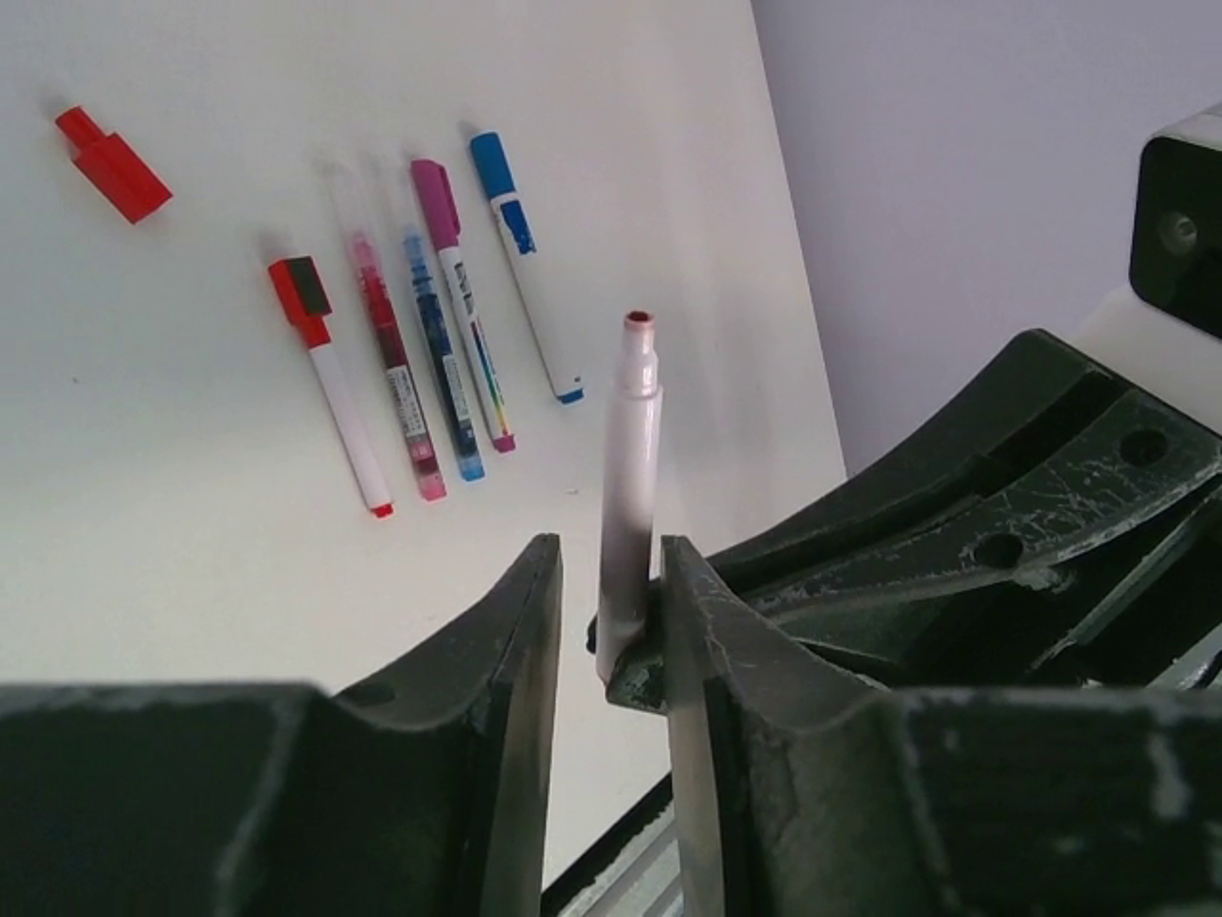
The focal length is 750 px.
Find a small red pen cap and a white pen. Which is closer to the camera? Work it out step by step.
Small red pen cap: at (104, 157), depth ≈ 22.9 cm
White pen: at (634, 411), depth ≈ 12.7 cm
Comparison: 12.7 < 22.9
Closer: white pen
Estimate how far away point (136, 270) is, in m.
0.239
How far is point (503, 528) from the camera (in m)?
0.357
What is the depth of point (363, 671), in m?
0.285
